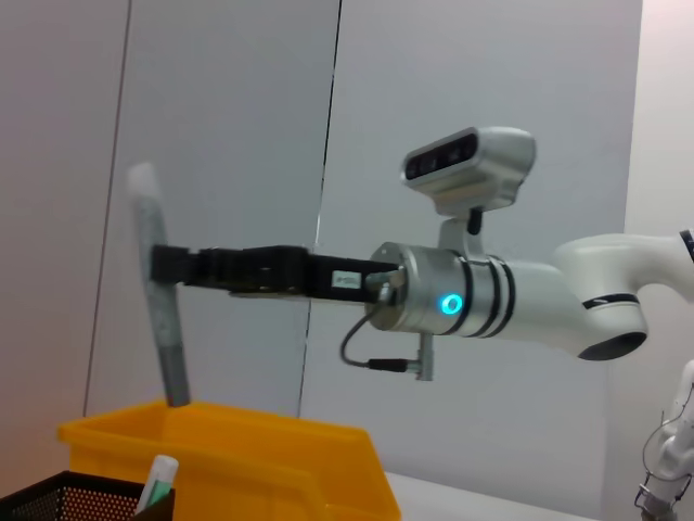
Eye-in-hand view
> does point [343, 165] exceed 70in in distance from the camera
No.
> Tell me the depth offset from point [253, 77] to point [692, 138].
Approximately 55.5in.
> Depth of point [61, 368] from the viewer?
Somewhere near 21.6in.
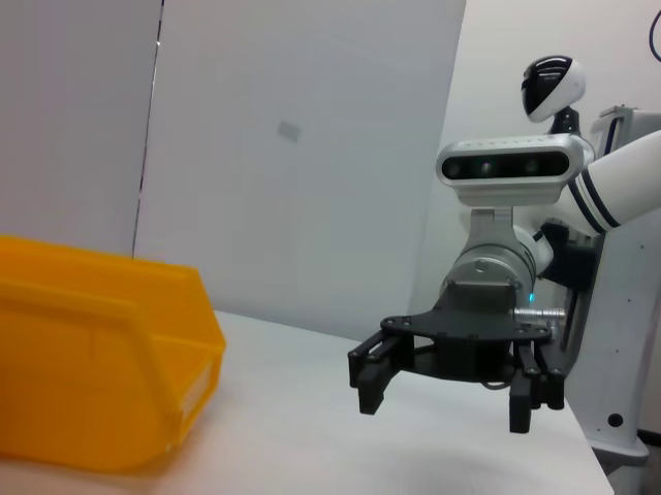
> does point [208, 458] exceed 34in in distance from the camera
No.
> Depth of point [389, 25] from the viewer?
Somewhere near 32.9in.
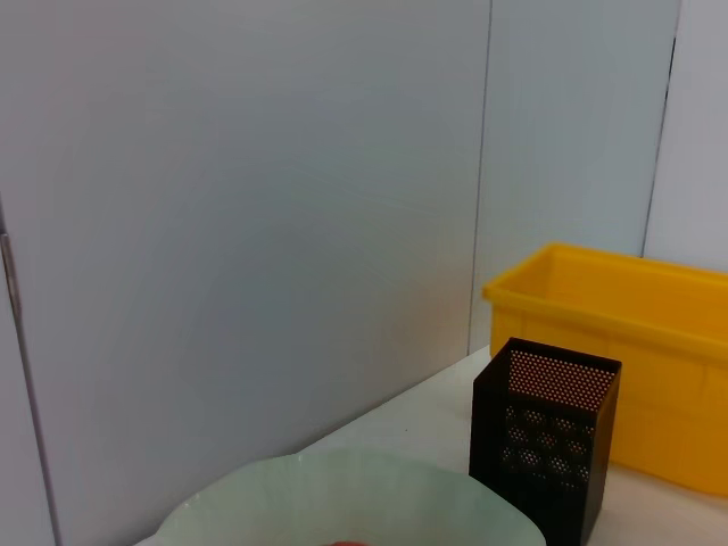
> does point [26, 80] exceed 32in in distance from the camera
No.
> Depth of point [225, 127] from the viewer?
Somewhere near 16.6in.
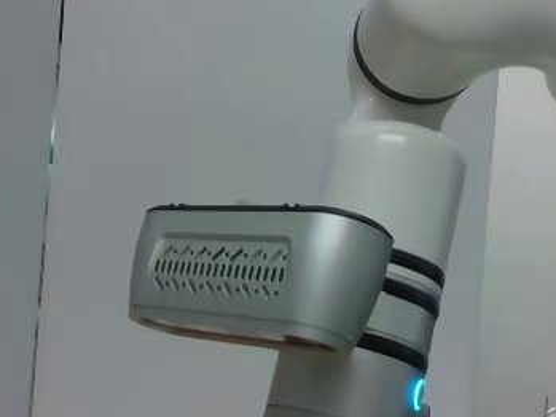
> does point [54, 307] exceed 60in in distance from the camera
No.
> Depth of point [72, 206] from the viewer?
Somewhere near 36.2in.
